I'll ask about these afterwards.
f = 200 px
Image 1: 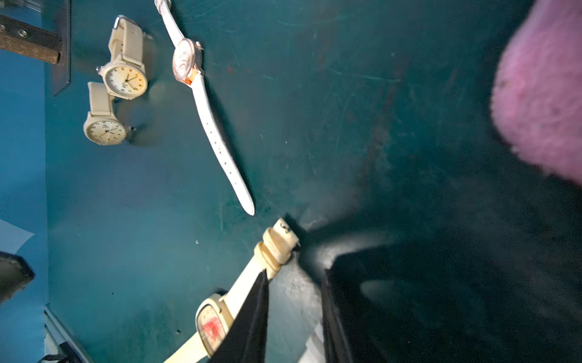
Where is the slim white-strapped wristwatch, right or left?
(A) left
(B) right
(A) left
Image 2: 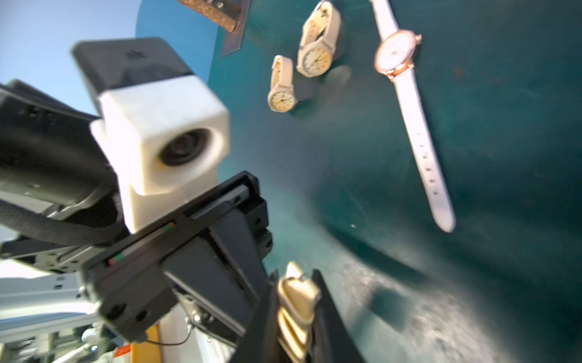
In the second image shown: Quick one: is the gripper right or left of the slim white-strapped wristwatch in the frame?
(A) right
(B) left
(B) left
